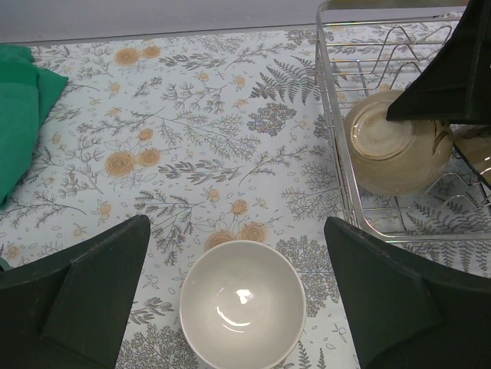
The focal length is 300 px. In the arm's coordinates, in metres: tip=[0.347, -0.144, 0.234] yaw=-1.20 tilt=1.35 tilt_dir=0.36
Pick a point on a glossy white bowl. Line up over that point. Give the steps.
Glossy white bowl: pixel (242, 305)
Where the gripper would land: (234, 289)
Gap right in the picture ~ 0.009 m
Gap up in the picture ~ -0.018 m
Picture right, in the arm's axes = (cos(yaw), sin(yaw)) = (cos(-1.20), sin(-1.20)) = (0.362, -0.932)
Picture up, in the arm's axes = (-sin(yaw), cos(yaw)) = (0.932, 0.362)
Move = gap right * picture right + gap up * picture up = 0.009 * (0.362, -0.932) + (-0.018) * (0.932, 0.362) = (-0.014, -0.015) m
New position = tip + move = (0.347, -0.144) + (-0.014, -0.015) = (0.333, -0.159) m
Length of the move = sqrt((-0.014)**2 + (-0.015)**2) = 0.021 m
Lined up before moving (within 0.02 m)? 0.021 >= 0.02, so no
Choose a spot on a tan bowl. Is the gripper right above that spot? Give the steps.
Tan bowl: pixel (400, 157)
Where the gripper would land: (234, 289)
Gap right in the picture ~ 0.156 m
Gap up in the picture ~ 0.103 m
Picture right, in the arm's axes = (cos(yaw), sin(yaw)) = (cos(-1.20), sin(-1.20)) = (0.362, -0.932)
Picture up, in the arm's axes = (-sin(yaw), cos(yaw)) = (0.932, 0.362)
Move = gap right * picture right + gap up * picture up = 0.156 * (0.362, -0.932) + 0.103 * (0.932, 0.362) = (0.152, -0.108) m
New position = tip + move = (0.347, -0.144) + (0.152, -0.108) = (0.499, -0.252) m
Length of the move = sqrt(0.152**2 + (-0.108)**2) = 0.186 m
Lined up (within 0.02 m)? 0.186 >= 0.02, so no
